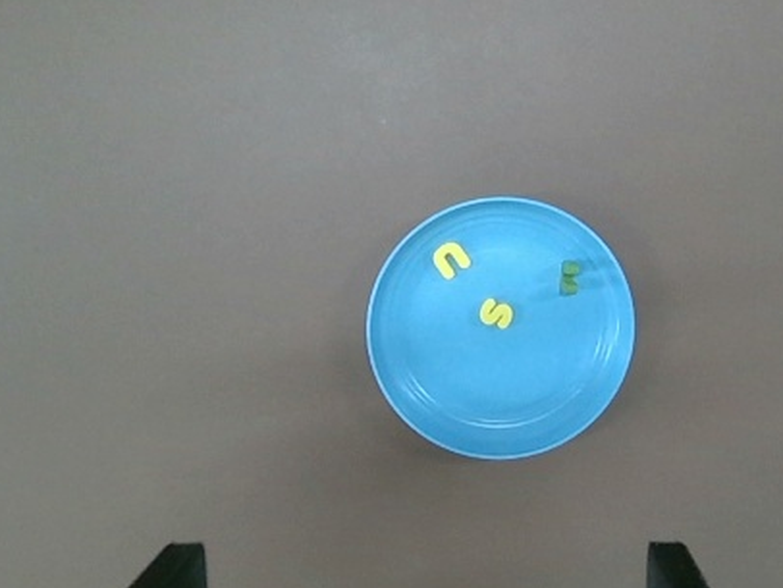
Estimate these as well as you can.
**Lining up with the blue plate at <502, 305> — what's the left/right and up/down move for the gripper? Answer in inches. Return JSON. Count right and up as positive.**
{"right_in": 1.1, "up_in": 0.2}

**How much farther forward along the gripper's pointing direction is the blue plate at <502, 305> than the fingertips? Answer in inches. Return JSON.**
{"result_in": 15.8}

